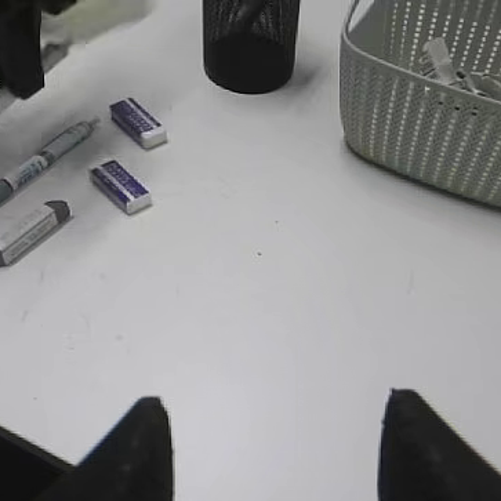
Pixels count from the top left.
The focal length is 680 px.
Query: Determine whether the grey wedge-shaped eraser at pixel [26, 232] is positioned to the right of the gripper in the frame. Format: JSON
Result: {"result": false}
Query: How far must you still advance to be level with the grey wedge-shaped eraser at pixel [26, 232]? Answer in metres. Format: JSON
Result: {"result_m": 0.313}
